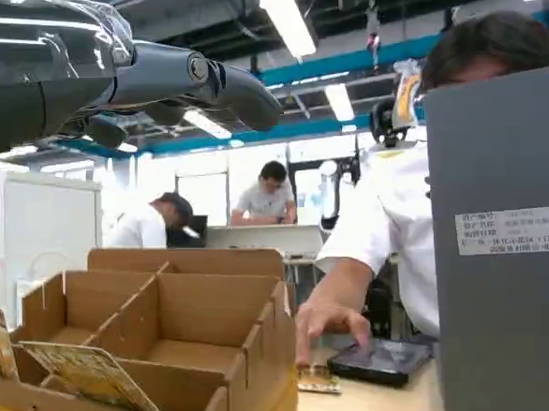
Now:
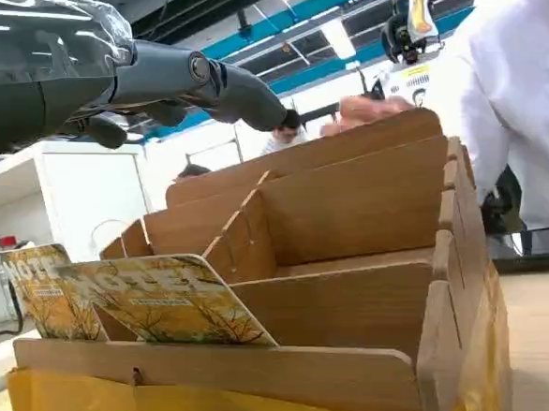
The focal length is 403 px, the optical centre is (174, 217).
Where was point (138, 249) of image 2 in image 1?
[55, 298]
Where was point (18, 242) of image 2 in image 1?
out of view
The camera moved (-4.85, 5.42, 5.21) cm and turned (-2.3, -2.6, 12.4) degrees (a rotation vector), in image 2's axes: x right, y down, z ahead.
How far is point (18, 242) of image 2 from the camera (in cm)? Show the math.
In image 1: out of view, so can't triangulate
Depth by eye ≈ 77.2 cm
